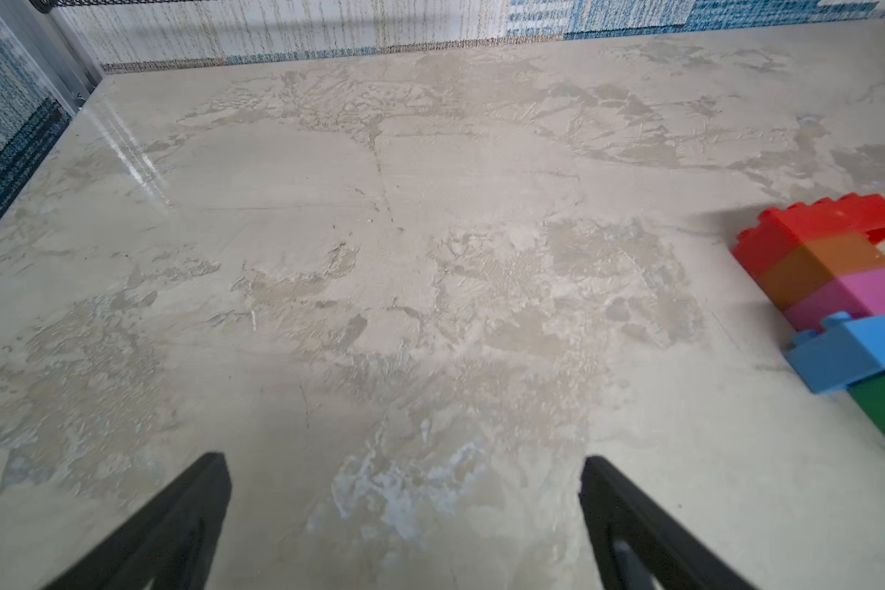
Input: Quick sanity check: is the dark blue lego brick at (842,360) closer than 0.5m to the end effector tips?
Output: yep
